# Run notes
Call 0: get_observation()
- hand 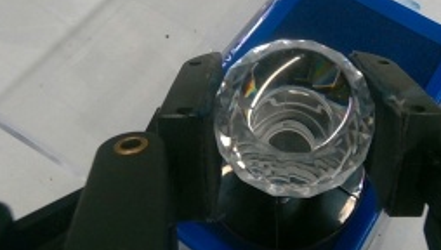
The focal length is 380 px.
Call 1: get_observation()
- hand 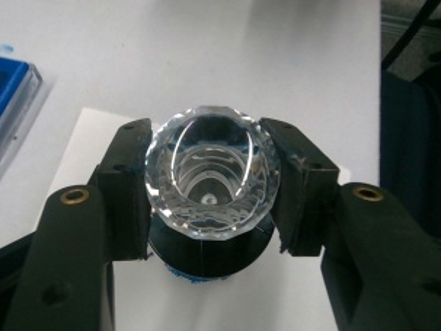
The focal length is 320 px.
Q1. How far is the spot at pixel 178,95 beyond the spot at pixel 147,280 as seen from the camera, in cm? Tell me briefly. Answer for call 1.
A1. Something like 4.1 centimeters.

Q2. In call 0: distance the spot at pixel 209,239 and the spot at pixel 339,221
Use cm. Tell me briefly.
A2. Approximately 4.4 centimeters.

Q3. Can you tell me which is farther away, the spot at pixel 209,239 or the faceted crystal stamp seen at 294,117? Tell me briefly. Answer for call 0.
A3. That would be the spot at pixel 209,239.

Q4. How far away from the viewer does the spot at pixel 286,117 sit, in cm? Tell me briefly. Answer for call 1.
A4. The camera is 18.1 centimeters from the spot at pixel 286,117.

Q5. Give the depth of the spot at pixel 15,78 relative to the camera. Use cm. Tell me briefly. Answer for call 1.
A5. Around 15.7 centimeters.

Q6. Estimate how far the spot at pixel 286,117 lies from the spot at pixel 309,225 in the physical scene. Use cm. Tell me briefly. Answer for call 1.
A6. Somewhere around 10.5 centimeters.

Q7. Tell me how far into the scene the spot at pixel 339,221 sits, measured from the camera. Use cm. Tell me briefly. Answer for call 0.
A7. Around 11.9 centimeters.

